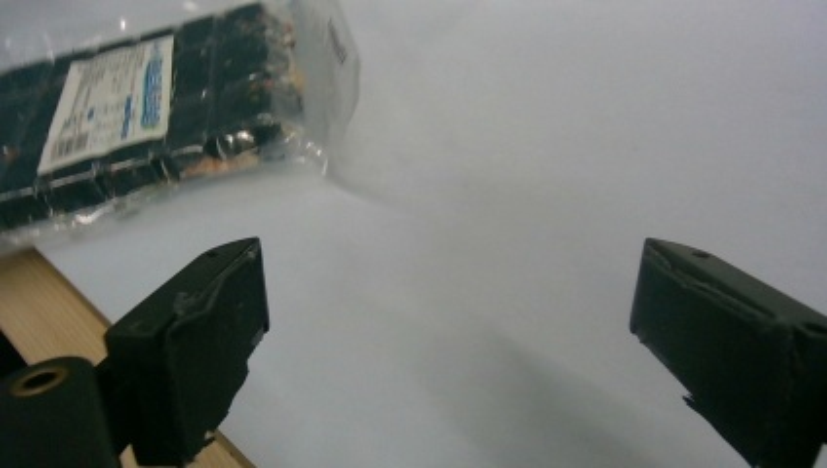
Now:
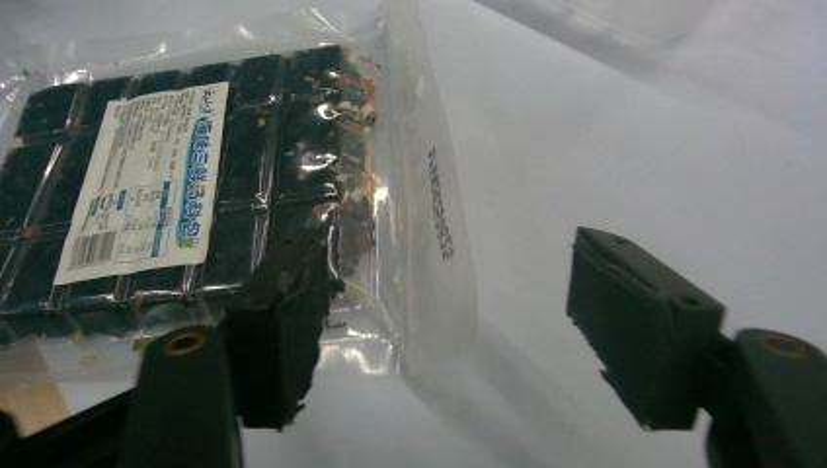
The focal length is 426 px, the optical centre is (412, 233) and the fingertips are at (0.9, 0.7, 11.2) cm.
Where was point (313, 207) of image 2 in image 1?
[250, 87]
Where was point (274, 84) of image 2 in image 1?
[210, 31]
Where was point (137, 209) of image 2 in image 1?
[105, 116]
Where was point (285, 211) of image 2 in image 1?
[228, 94]
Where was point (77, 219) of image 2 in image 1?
[53, 132]
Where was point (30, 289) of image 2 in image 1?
[16, 181]
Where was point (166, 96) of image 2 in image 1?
[122, 50]
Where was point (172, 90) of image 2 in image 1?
[126, 46]
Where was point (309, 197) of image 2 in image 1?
[246, 84]
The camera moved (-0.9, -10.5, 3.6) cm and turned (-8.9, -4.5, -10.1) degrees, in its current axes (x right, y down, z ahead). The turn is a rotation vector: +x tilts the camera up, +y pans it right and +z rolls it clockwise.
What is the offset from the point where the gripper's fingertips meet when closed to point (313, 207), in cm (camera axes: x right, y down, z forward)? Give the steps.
Same point in image 1: (250, 87)
Lens distortion: small
With the camera's turn undone = (250, 87) rotated by (8.9, 4.5, 10.1) degrees = (312, -12)
Shift in y = -12 − 207 = -219 px
Pixels from centre = -12 − 233 = -245 px
Depth = (focal length × move down − pixels from centre × move ahead) / shift = (426 × (-10.5) − (-245) × 3.6) / (-219) = (-4473 − (-882)) / (-219) = -3591 / (-219) = 16.4 cm
Right of the camera = (x − centre x) × depth / focal length = (313 − 412) × 16.4 / 426 = -3.8 cm
Down from the camera = (y − centre y) × depth / focal length = (207 − 233) × 16.4 / 426 = -1.0 cm
From the fingertips = (right, down, depth) − fingertips = (-3.8, -1.0, 16.4) − (0.9, 0.7, 11.2) = (-4.7, -1.7, 5.2) cm
Is that point where the fingertips would close? no
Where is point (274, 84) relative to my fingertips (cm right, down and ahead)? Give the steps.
Same point in image 1: (210, 31)
Lens distortion: small
With the camera's turn undone = (210, 31) rotated by (8.9, 4.5, 10.1) degrees = (279, -82)
Shift in y = -82 − 84 = -166 px
Pixels from centre = -82 − 233 = -315 px
Depth = (focal length × move down − pixels from centre × move ahead) / shift = (426 × (-10.5) − (-315) × 3.6) / (-166) = (-4473 − (-1134)) / (-166) = -3339 / (-166) = 20.1 cm
Right of the camera = (x − centre x) × depth / focal length = (274 − 412) × 20.1 / 426 = -6.5 cm
Down from the camera = (y − centre y) × depth / focal length = (84 − 233) × 20.1 / 426 = -7.0 cm
From the fingertips = (right, down, depth) − fingertips = (-6.5, -7.0, 20.1) − (0.9, 0.7, 11.2) = (-7.4, -7.7, 8.9) cm
Is that point where the fingertips would close? no
